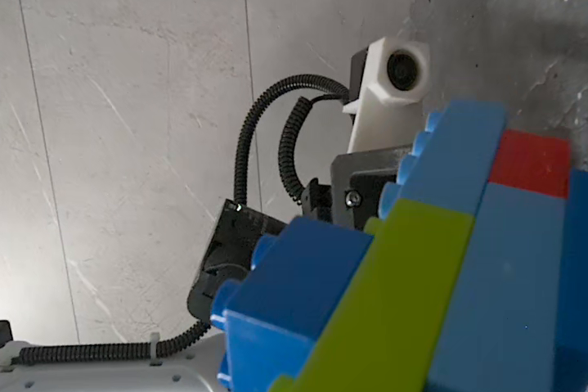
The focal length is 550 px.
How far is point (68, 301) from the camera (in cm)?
66.6
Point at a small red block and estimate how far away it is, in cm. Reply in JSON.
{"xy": [530, 166], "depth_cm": 13.6}
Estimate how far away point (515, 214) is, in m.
0.119
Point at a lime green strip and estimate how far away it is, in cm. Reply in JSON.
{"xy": [369, 386], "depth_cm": 8.2}
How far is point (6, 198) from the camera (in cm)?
63.4
